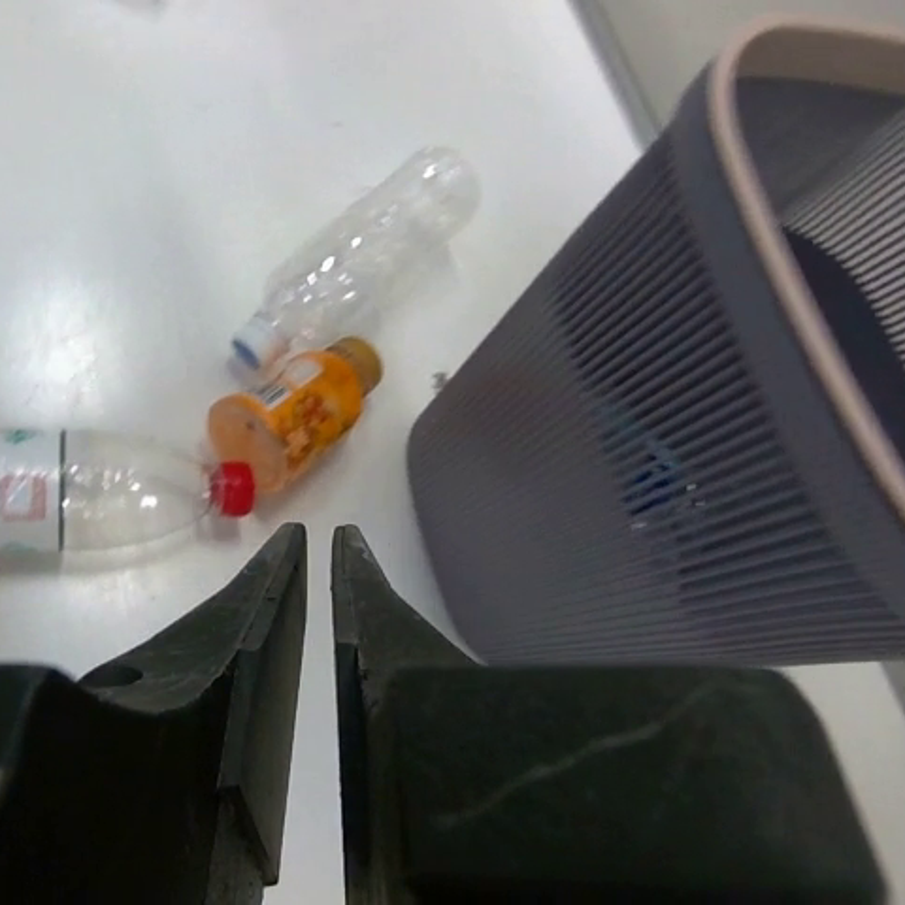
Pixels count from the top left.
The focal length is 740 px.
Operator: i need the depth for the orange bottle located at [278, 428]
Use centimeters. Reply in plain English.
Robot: In camera coordinates, the orange bottle located at [278, 428] has a depth of 40.3 cm.
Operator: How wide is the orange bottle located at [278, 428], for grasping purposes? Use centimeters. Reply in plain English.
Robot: Measured across, the orange bottle located at [278, 428] comes to 5.3 cm.
